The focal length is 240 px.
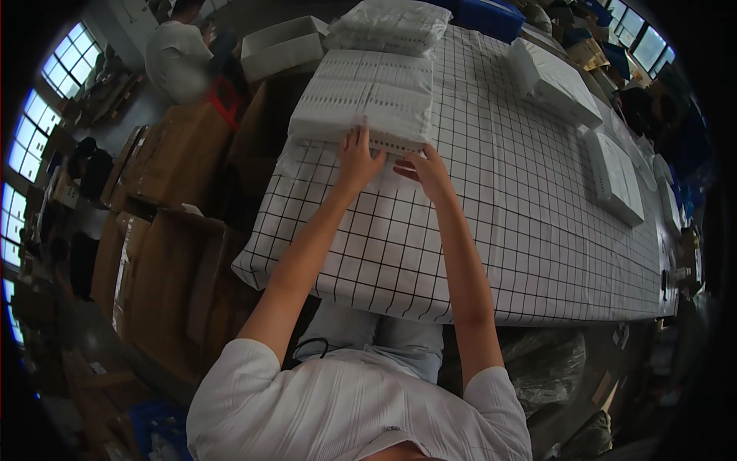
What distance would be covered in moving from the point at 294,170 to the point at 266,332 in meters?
0.372

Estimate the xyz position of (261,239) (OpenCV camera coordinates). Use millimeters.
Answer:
(-218, 4, 482)

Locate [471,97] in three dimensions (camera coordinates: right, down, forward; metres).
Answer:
(0.329, -0.419, 0.560)

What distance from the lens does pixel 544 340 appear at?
0.493 metres

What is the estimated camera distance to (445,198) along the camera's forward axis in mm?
351

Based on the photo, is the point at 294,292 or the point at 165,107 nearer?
the point at 294,292

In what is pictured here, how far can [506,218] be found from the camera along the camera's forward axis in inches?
18.83

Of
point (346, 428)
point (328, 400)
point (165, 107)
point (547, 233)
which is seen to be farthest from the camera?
point (165, 107)

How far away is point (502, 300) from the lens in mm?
435

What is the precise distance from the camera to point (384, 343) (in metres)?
0.535

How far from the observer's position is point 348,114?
46.7 centimetres

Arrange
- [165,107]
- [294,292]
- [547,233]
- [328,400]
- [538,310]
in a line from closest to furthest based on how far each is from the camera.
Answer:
[328,400] < [294,292] < [538,310] < [547,233] < [165,107]

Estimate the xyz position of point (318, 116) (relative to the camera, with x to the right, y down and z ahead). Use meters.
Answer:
(-0.097, -0.268, 0.468)

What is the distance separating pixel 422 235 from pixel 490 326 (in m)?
0.231

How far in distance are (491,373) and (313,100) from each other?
62.6 cm

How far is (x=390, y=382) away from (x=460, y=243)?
0.765ft

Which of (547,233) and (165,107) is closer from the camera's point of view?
(547,233)

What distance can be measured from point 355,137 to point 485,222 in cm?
33.7

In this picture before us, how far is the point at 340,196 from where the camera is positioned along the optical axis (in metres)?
0.404

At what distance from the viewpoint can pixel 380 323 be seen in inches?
22.13

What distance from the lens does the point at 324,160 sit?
52.4 centimetres

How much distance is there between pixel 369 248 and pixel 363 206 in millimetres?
91

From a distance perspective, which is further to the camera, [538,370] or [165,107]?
[165,107]
